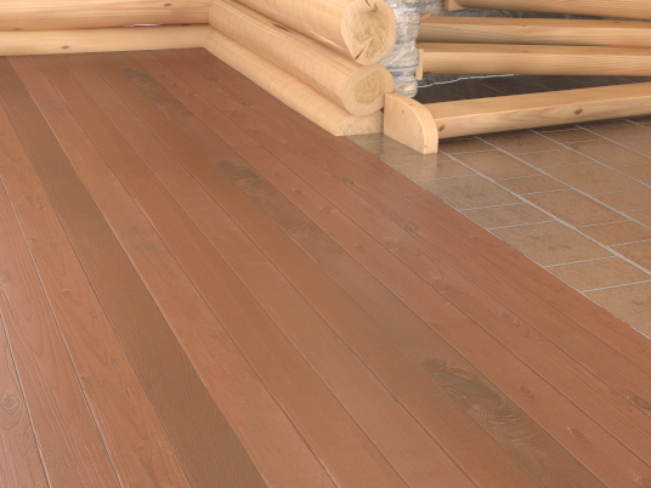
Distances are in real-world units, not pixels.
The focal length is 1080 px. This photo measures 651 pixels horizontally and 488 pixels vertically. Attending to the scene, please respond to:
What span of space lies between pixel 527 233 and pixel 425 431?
199 cm

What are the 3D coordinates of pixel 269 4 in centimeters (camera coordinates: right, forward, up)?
(-41, 784, 175)

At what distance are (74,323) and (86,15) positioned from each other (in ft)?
17.6

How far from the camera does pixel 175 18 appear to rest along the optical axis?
9.33 m

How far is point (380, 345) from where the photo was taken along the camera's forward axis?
4.12 metres

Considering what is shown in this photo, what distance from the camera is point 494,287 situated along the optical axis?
4.65m

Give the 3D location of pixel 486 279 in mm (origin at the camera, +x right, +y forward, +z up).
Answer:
(711, 4729, -158)

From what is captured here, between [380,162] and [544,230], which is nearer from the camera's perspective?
[544,230]

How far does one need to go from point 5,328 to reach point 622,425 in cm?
232

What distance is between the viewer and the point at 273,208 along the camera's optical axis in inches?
219

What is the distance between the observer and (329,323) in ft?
14.1

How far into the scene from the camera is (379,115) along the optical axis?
694 centimetres

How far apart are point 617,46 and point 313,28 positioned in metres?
2.35

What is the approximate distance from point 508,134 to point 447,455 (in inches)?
156

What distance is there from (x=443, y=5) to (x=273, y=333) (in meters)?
4.69

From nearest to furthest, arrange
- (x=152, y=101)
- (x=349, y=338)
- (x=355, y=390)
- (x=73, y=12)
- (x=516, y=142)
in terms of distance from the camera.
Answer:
(x=355, y=390) < (x=349, y=338) < (x=516, y=142) < (x=152, y=101) < (x=73, y=12)

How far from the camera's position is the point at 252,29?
8.39 meters

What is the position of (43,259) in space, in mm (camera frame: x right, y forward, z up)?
(-1250, 4865, -66)

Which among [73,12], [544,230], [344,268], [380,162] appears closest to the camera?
[344,268]

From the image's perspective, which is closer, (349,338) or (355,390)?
(355,390)

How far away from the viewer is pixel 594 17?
29.0ft

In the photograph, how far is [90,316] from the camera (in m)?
4.32

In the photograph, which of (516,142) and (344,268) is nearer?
(344,268)
